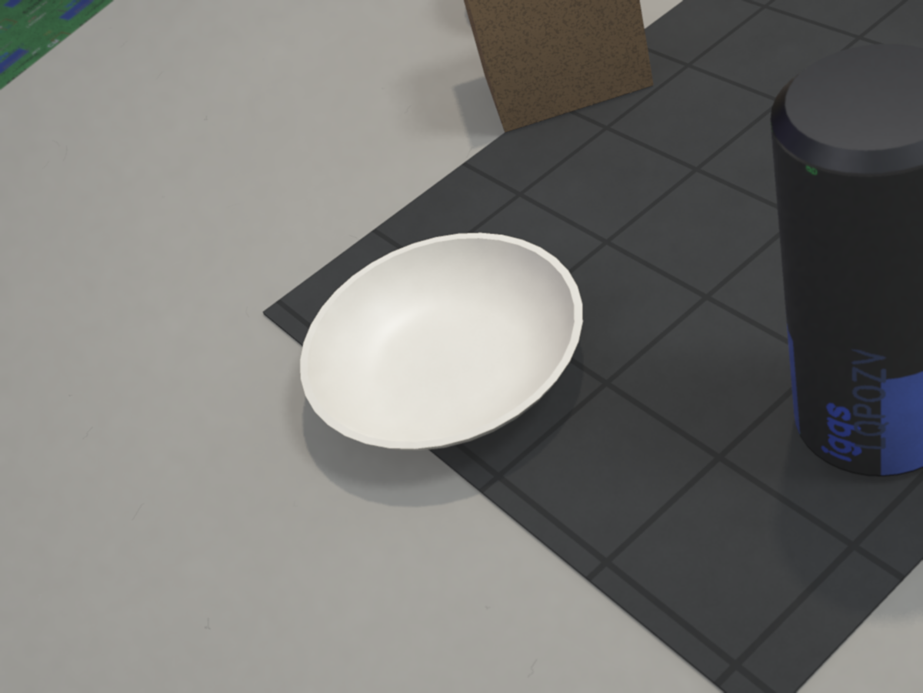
Question: Guess how far the point at (142, 543) is from the lens. Tell me briefly.
Answer: That's 17.7 inches.

Question: If I'm looking through this camera, how far away is the point at (460, 441)? Tell me briefly.
Answer: That's 16.3 inches.

Question: How much distance separates the camera from the bowl at (441, 341)? Tell me briefly.
Answer: I'd say 18.7 inches.

Question: Depth estimate for the point at (632, 684), please. Tell me briefly.
Answer: Its depth is about 14.3 inches.

Question: I want to know how far the point at (887, 381) is from the camera. Tell me briefly.
Answer: Depth: 13.8 inches.

